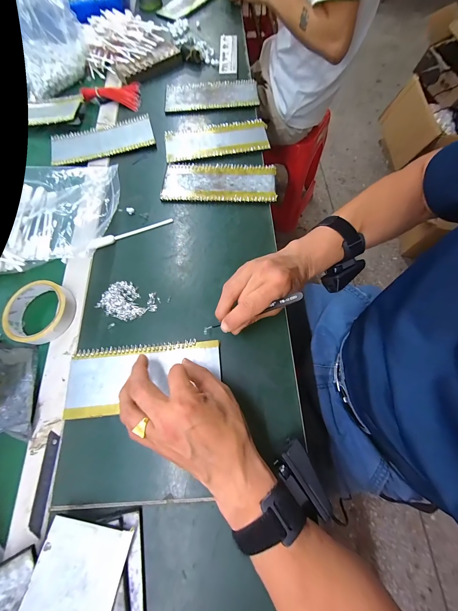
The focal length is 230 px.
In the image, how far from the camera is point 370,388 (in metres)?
0.327

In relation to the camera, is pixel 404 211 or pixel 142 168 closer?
pixel 404 211

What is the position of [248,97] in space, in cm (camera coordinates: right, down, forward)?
(4.1, -43.6, 47.5)

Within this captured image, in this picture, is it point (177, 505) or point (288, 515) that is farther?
point (177, 505)

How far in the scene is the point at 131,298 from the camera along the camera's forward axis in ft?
1.118

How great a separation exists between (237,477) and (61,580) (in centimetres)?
20.3

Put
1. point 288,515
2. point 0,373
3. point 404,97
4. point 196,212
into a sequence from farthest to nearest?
point 404,97, point 196,212, point 0,373, point 288,515

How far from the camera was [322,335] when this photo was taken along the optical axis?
1.562 ft

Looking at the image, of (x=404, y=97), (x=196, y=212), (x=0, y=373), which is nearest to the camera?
(x=0, y=373)

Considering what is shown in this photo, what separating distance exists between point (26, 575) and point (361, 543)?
1023 millimetres

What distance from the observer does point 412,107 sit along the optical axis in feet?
3.899

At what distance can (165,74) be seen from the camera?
1.682 ft

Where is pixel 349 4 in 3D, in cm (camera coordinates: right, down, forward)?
(27.8, -69.6, 52.4)

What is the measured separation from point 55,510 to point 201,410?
0.719 ft

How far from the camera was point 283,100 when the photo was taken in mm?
742

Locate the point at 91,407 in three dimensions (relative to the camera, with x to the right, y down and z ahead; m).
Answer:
(-0.173, 0.129, 0.286)

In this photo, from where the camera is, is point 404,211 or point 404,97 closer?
point 404,211

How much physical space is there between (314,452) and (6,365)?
0.493 meters

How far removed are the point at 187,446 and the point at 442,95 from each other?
185.0cm

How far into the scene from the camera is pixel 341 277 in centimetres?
34.1

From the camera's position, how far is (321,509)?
0.730ft

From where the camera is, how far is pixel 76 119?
0.471m

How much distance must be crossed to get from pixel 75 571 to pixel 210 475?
0.171 metres
